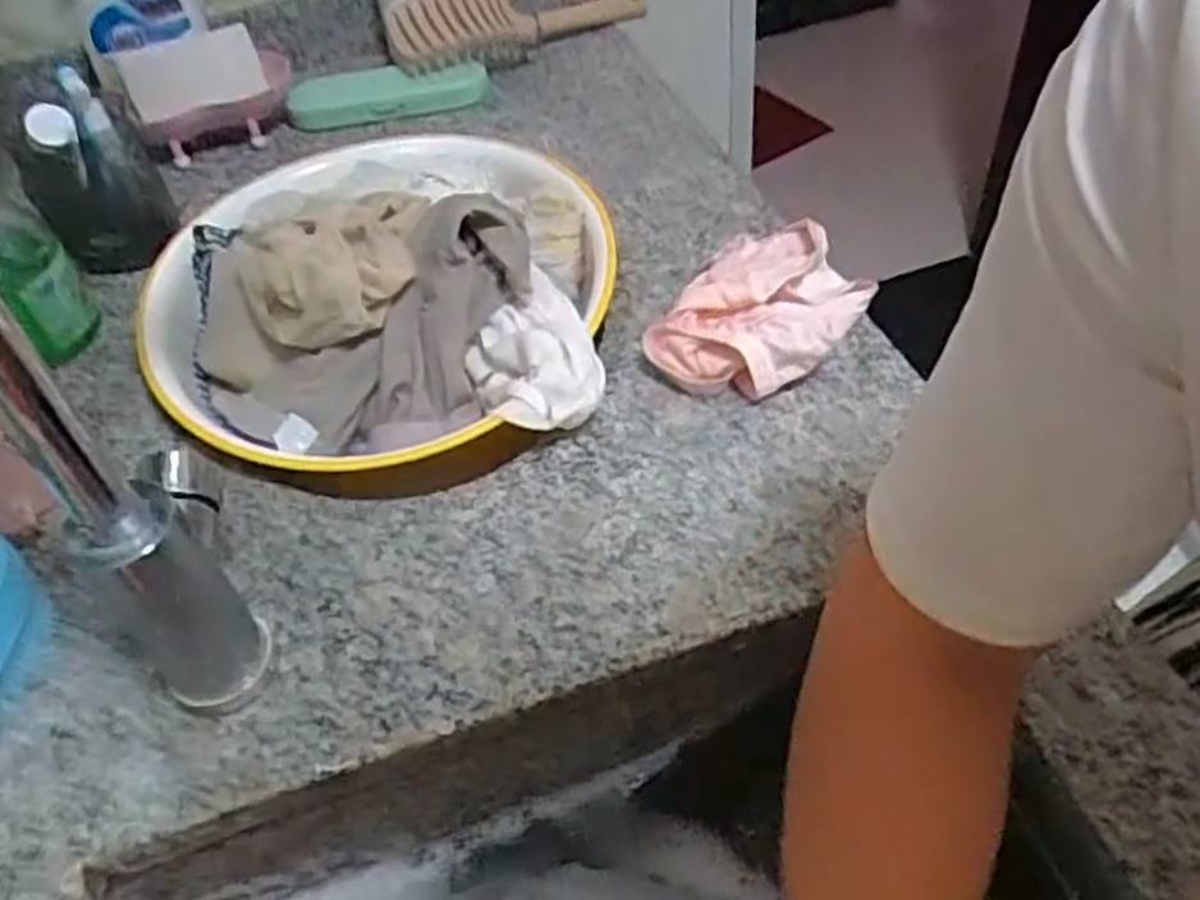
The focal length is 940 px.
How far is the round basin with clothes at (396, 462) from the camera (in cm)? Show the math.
Endpoints: (134, 316), (607, 316)
Real span: about 30.3 cm
Span in pixels = 607 - 134 = 473 px
Distance = focal length * real span / span in pixels = 940 * 30.3 / 473 = 60.2 cm
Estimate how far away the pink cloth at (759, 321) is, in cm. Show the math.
Endpoints: (825, 230), (672, 382)
Real span: about 13.3 cm
Span in pixels = sqrt((825 - 672)^2 + (382 - 230)^2) = 216 px
Distance = focal length * real span / span in pixels = 940 * 13.3 / 216 = 57.9 cm
